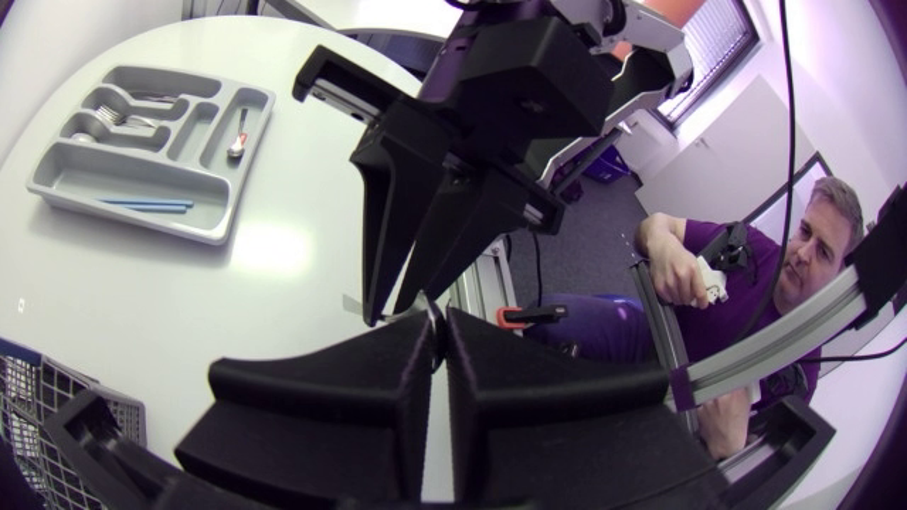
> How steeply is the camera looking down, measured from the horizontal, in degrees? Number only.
48
